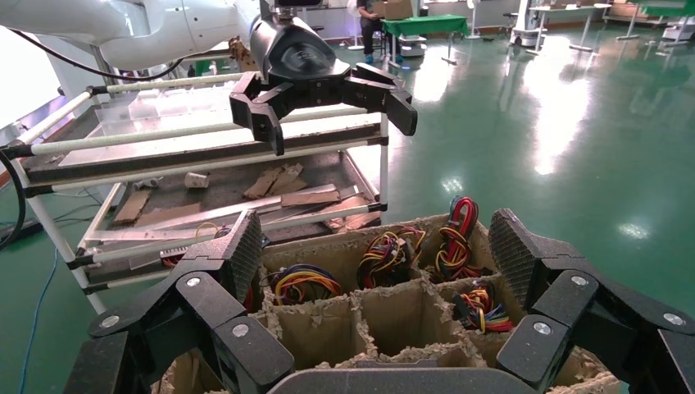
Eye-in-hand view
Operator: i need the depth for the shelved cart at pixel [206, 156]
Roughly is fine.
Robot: about 1075 millimeters
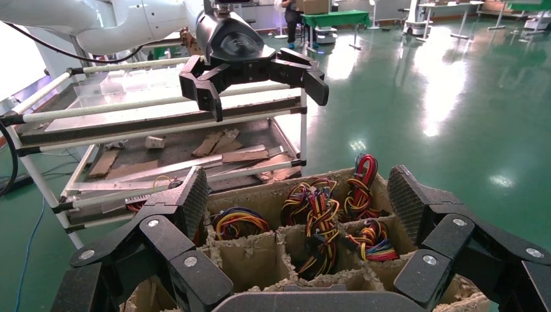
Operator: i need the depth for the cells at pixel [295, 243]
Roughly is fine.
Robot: about 425 millimeters
